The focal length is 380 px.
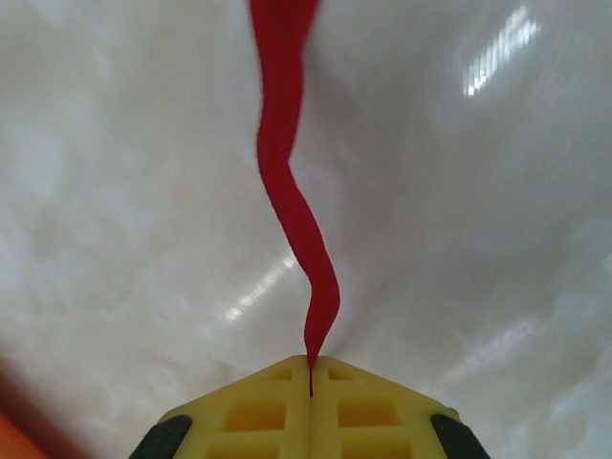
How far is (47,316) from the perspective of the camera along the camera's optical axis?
6.08 inches

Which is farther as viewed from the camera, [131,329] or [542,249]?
[131,329]

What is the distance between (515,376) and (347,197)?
3.07 inches

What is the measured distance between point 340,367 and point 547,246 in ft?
0.218

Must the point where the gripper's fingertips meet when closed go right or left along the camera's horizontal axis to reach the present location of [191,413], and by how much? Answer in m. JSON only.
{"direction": "left", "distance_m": 0.020}

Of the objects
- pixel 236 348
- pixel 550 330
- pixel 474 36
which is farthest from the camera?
pixel 236 348

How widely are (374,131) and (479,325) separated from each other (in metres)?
0.067

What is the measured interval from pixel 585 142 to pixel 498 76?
2.7 centimetres

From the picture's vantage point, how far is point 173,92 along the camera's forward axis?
0.109m

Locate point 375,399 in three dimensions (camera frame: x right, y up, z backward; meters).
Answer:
(0.013, -0.031, -0.071)

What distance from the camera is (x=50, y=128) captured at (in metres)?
0.122

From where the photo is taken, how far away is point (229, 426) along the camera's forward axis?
0.222 ft

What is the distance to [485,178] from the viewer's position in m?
0.099

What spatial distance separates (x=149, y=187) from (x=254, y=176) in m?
0.037

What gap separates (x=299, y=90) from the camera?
10.1cm

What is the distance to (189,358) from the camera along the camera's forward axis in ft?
0.476

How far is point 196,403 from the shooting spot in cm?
6.8

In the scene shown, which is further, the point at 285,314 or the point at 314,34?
the point at 285,314

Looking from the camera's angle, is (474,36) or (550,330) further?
(550,330)

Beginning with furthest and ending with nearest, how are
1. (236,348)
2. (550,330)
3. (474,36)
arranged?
(236,348) > (550,330) > (474,36)

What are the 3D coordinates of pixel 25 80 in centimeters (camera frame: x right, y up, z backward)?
(-8.9, 4.9, -11.8)

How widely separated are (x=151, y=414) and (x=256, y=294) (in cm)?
8.4

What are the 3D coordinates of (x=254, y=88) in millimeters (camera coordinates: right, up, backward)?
(-14, 40, -104)

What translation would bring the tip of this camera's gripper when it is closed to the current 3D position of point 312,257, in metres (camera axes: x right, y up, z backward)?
(0.001, 0.028, -0.025)

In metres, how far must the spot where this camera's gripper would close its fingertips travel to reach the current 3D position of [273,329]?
0.040

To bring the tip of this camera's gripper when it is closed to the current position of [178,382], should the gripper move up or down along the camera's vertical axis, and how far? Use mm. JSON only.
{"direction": "down", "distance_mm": 25}

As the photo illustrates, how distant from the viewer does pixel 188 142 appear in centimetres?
11.3
